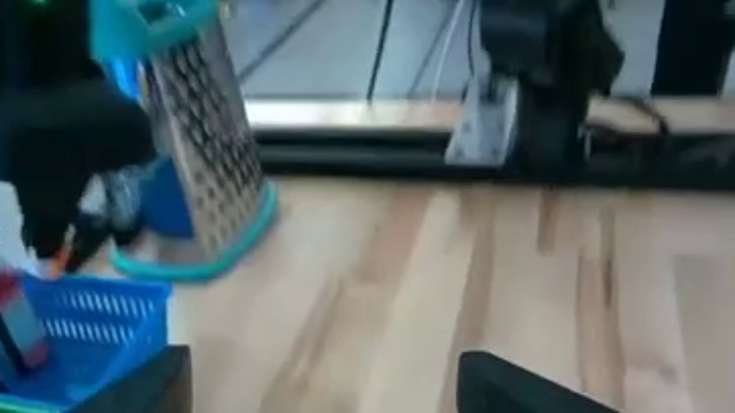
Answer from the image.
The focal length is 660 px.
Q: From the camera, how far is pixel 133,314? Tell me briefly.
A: Relative to the camera, pixel 133,314 sits at a depth of 422mm.
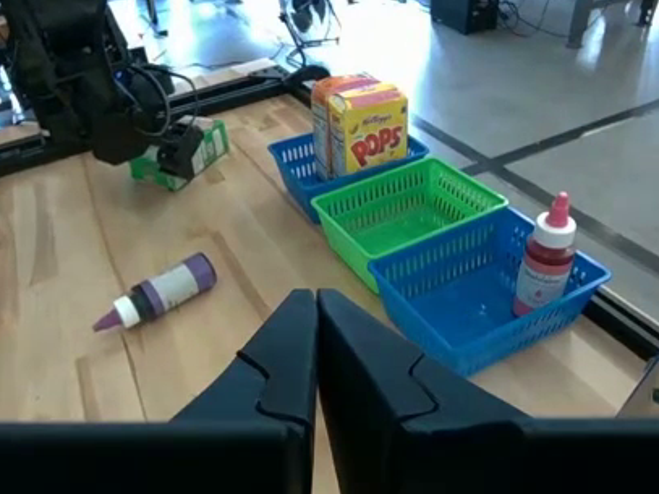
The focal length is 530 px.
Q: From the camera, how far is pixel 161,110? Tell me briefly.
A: Relative to the camera, pixel 161,110 sits at a depth of 571mm.
